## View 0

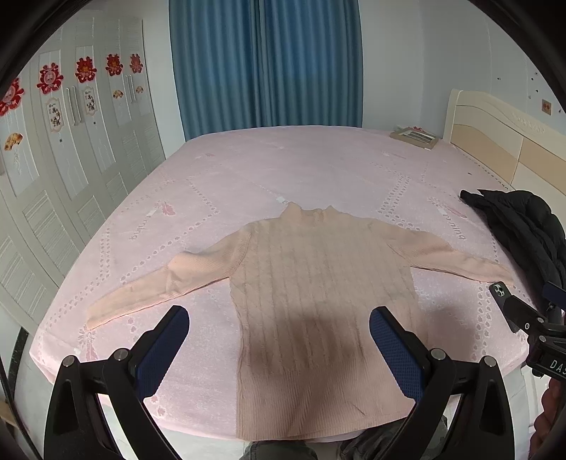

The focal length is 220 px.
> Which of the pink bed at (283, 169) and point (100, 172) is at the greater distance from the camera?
Point (100, 172)
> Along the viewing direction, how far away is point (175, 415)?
~21 cm
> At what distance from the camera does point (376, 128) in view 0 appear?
~182 cm
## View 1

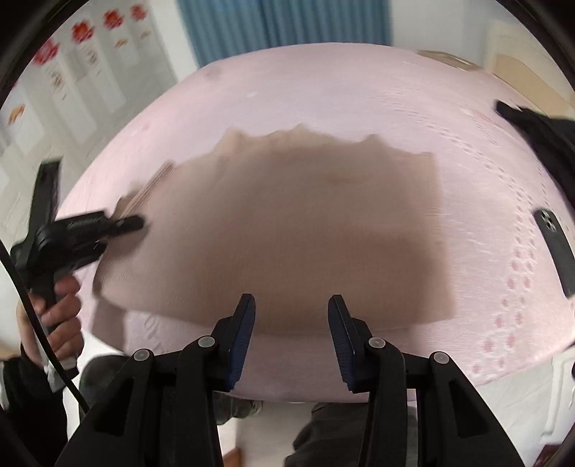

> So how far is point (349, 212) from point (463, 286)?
~12 cm
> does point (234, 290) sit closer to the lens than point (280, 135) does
Yes
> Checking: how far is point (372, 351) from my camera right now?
~7 cm
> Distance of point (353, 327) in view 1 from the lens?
~9 cm
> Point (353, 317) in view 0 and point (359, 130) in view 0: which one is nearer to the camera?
Point (353, 317) in view 0
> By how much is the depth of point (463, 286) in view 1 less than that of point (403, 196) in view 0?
47 cm
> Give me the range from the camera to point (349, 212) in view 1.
~19 cm
